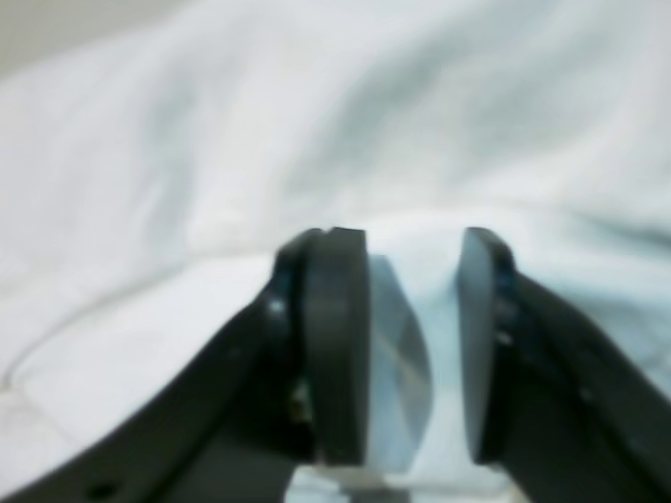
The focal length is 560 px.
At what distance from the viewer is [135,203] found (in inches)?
6.26

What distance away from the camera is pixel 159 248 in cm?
15.8

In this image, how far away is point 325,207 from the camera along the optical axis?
139 mm

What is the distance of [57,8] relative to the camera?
248 mm

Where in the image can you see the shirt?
(502, 103)

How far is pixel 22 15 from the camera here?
0.838ft

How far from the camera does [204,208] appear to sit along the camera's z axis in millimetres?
153

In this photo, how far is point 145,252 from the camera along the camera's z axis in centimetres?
15.9
